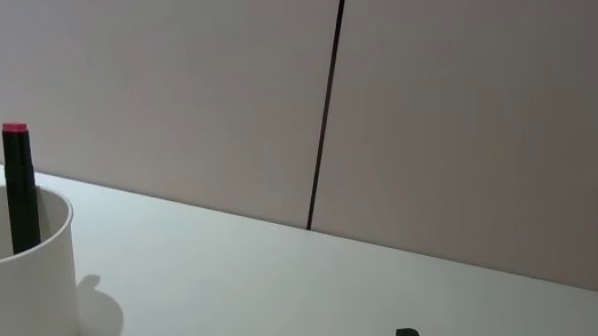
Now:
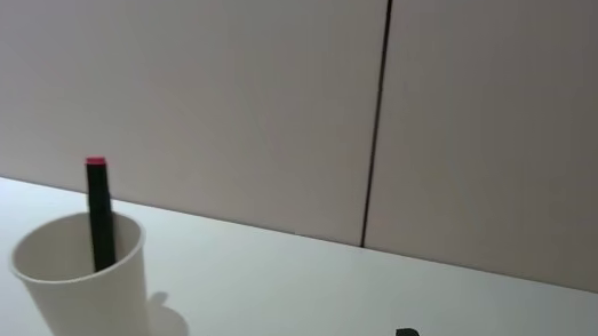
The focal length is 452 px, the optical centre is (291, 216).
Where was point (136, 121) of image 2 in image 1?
[64, 87]
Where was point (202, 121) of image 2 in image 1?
[140, 90]
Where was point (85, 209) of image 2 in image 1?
[2, 183]
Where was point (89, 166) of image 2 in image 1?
[6, 133]
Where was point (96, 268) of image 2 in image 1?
[16, 248]
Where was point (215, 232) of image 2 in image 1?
[152, 211]
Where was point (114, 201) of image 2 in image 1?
[37, 174]
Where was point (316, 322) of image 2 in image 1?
[260, 306]
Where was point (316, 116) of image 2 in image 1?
[264, 90]
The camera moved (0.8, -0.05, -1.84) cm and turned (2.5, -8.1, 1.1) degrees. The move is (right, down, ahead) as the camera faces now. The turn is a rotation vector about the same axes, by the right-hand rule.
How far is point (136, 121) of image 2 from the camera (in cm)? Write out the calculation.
In image 1: (64, 87)
Lens distortion: small
Without the rotation = (64, 87) rotated by (-2.5, 8.1, -1.1) degrees = (139, 118)
Disparity in x = 139 - 136 = 3 px, too small to triangulate
Depth by eye: about 51.8 cm
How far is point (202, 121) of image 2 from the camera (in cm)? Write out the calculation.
In image 1: (140, 90)
Lens distortion: small
Without the rotation = (140, 90) rotated by (-2.5, 8.1, -1.1) degrees = (207, 117)
Disparity in x = 207 - 202 = 5 px, too small to triangulate
Depth by eye: about 48.7 cm
